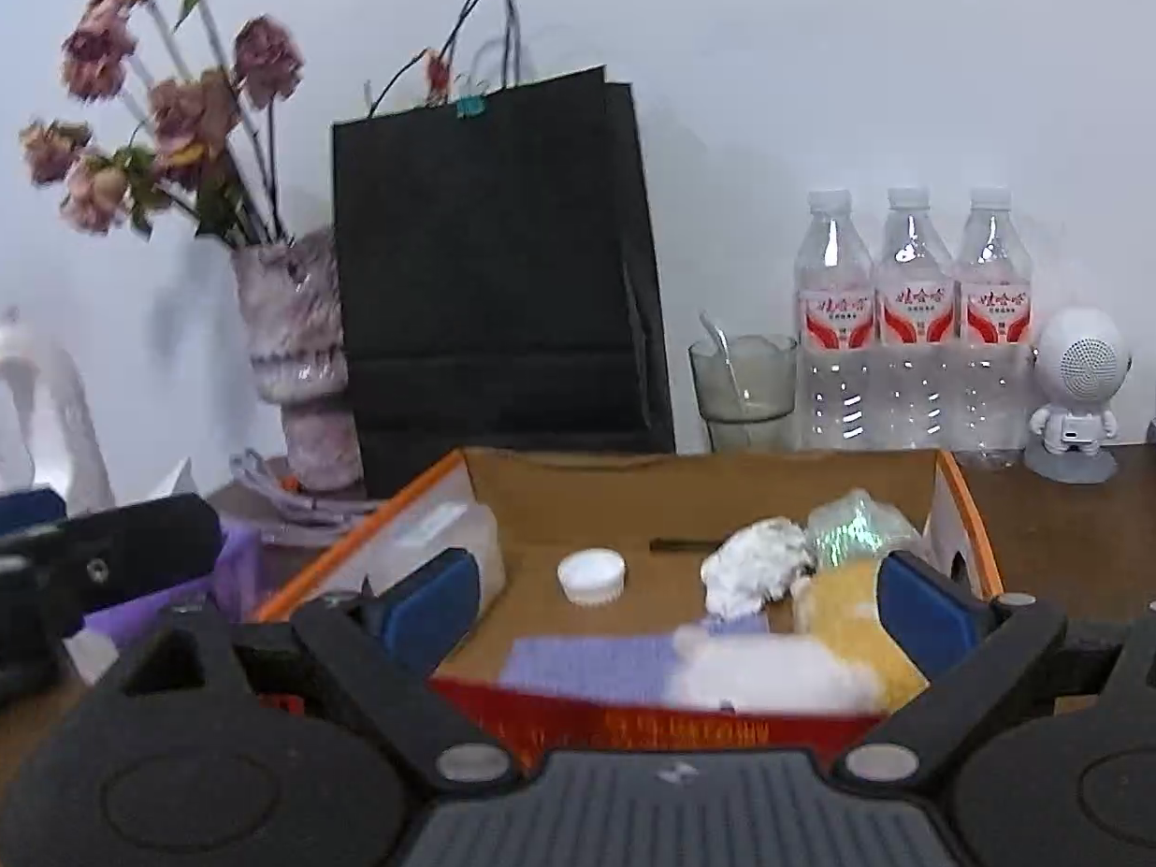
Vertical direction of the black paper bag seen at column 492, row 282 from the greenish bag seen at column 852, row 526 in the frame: up
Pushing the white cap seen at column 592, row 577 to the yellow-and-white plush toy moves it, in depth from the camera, closer
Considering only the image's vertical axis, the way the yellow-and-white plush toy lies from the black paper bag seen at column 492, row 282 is down.
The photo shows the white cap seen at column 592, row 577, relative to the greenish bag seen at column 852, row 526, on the left.
